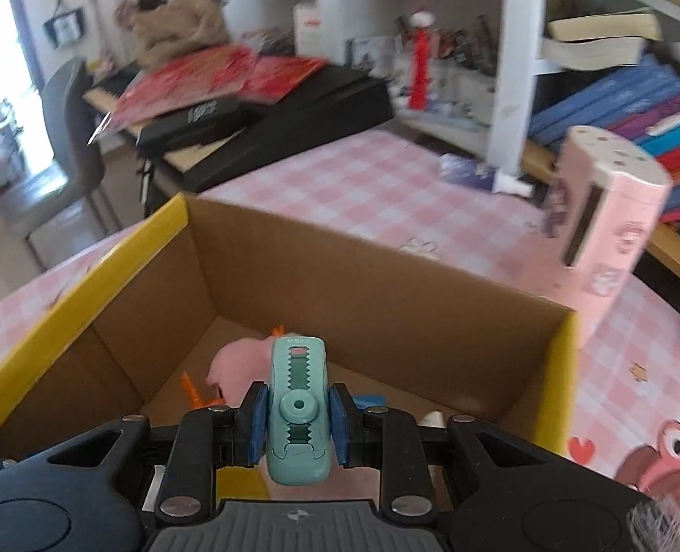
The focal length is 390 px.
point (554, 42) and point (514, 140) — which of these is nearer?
point (554, 42)

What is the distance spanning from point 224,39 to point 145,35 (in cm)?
24.6

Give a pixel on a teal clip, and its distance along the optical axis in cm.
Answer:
[299, 413], 12.0 cm

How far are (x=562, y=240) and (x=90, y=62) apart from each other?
252.1cm

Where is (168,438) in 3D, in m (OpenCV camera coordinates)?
(-0.040, 0.038, 0.080)

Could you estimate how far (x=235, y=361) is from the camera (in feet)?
0.71

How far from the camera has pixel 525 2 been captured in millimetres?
308

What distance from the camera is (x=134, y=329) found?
0.713 ft

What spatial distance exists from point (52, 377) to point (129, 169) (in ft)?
7.45

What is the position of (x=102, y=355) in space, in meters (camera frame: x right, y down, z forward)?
(-0.137, 0.045, 0.195)

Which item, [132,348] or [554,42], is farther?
[554,42]

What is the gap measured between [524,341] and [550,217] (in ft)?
0.37

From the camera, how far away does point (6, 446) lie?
131 millimetres

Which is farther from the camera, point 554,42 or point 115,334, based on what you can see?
point 554,42

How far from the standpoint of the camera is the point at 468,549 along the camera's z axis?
0.147 feet

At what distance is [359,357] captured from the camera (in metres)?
0.26

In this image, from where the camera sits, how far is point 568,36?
330 millimetres

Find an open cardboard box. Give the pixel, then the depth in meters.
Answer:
(362, 286), 0.213 meters

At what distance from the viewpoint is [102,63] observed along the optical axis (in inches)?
68.86
